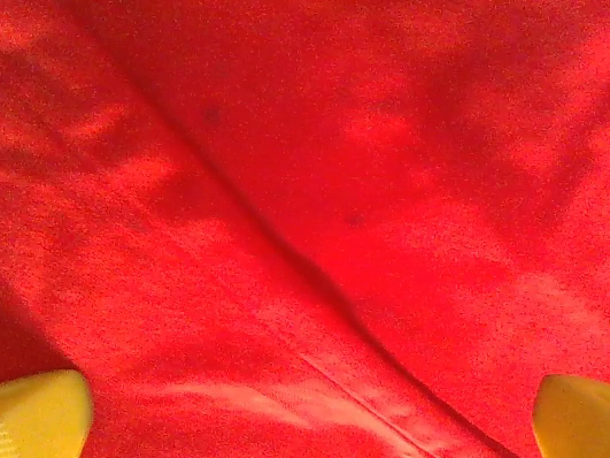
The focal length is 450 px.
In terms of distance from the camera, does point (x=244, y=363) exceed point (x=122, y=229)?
Yes.

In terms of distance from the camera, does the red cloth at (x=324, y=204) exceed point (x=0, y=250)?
Yes.

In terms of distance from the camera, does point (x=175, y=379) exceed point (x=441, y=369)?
No.

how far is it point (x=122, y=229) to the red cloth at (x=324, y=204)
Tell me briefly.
roughly 4.1 cm

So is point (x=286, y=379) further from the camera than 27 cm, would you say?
No.

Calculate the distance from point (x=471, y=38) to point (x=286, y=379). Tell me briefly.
Roughly 9.0 cm in a straight line.

